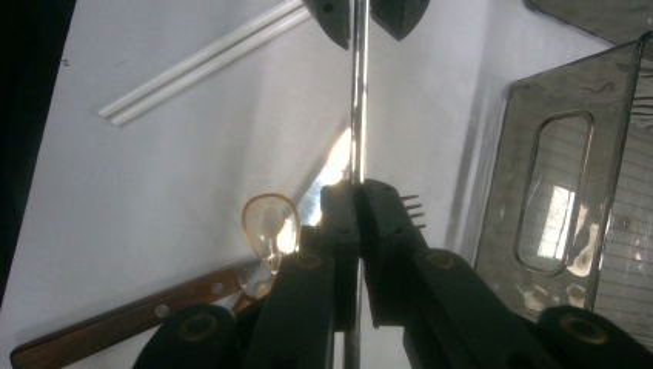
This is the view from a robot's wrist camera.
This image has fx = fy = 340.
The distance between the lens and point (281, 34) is 7.0 inches.
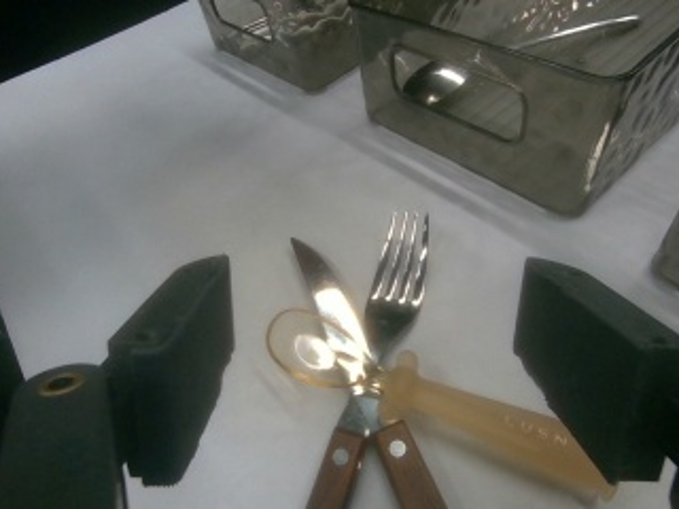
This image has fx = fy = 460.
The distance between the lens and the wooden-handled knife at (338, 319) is 8.2 inches.
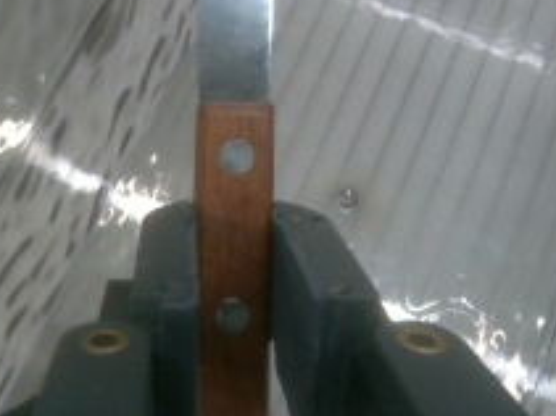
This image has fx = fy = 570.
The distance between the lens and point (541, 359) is 7.6 inches.
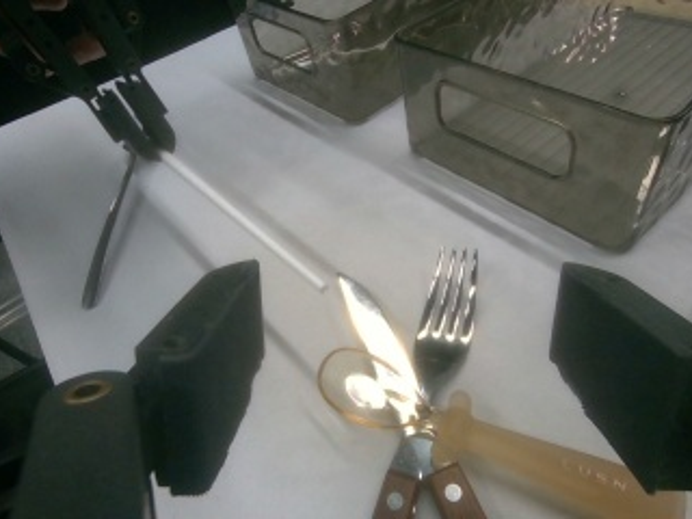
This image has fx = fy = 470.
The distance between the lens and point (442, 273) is 9.4 inches.
